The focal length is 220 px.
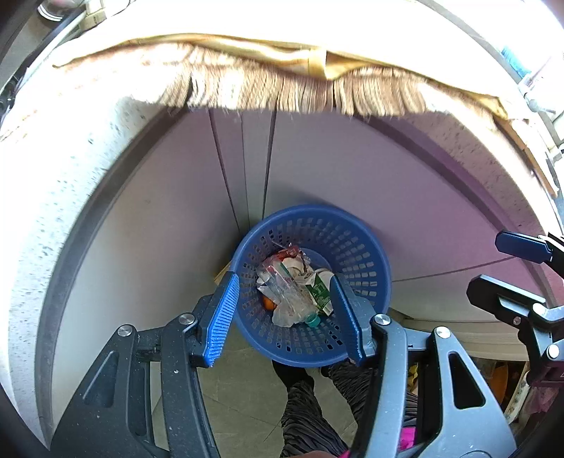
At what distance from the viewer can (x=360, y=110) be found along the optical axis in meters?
0.111

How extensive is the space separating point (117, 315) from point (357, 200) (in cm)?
33.9

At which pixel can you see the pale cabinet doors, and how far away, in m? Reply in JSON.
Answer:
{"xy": [169, 232], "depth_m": 0.234}

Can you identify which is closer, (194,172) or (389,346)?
(389,346)

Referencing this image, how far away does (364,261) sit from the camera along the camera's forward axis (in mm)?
366

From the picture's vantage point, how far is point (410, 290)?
0.471 metres

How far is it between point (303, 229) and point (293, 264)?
12.0 cm

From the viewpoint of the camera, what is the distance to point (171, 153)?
16.5cm

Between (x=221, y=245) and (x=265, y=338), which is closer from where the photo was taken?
(x=265, y=338)

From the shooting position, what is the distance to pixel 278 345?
313 millimetres

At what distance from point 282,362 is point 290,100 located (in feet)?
1.031

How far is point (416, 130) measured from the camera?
0.145 meters

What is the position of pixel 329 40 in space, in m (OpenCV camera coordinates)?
(0.026, -0.102, 0.088)

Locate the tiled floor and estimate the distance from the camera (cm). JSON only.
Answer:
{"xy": [239, 398], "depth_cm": 64.8}

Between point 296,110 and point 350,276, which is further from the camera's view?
point 350,276

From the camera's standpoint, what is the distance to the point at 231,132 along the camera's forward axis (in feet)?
0.822

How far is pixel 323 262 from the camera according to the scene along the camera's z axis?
552mm

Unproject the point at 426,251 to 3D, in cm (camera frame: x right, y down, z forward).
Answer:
(23.2, 4.7, 29.3)

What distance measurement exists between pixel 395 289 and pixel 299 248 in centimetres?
29.2
